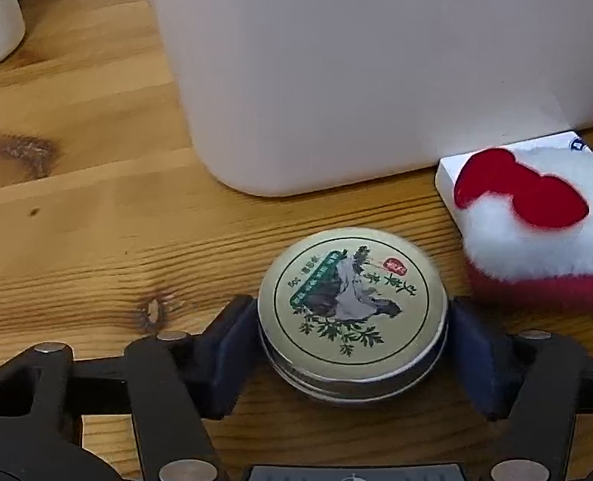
Measured from the camera, the round gold tin at x=352, y=311 is 0.138 m away.
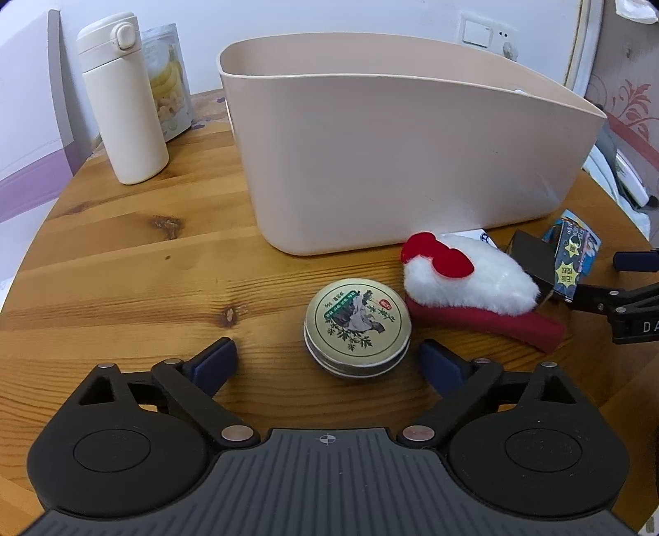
Measured from the camera, the point at x=533, y=300 is 0.126 m away.
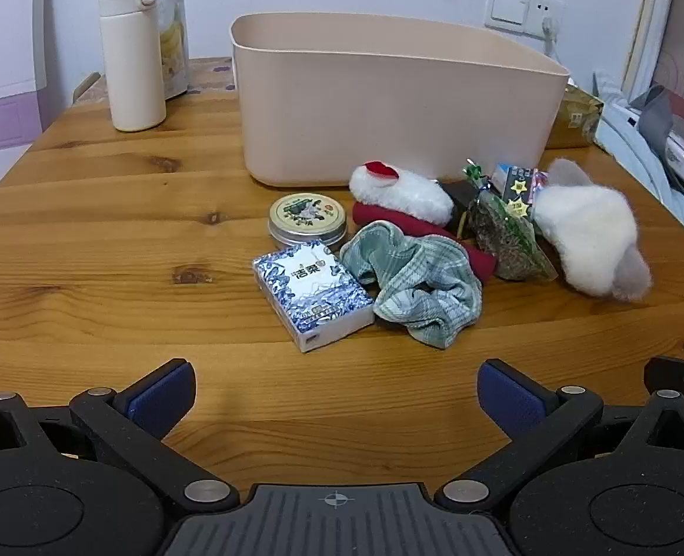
Measured from the camera, the point at x=327, y=282 is 0.241 m away.
